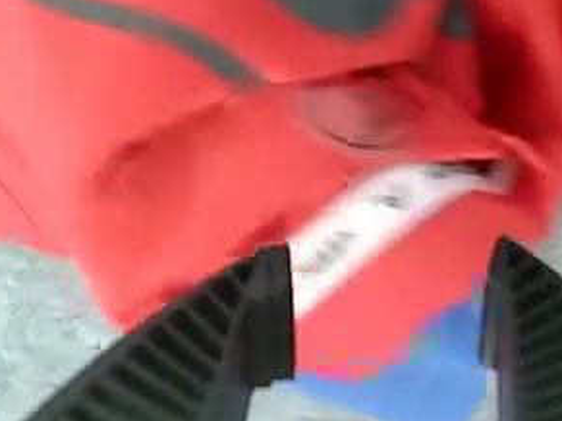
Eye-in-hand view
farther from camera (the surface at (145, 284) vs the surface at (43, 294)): the surface at (43, 294)
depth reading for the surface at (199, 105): 12.9 cm
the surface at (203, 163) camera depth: 13.8 cm
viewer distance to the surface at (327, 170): 14.4 cm
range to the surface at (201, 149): 13.7 cm
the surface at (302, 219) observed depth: 14.3 cm
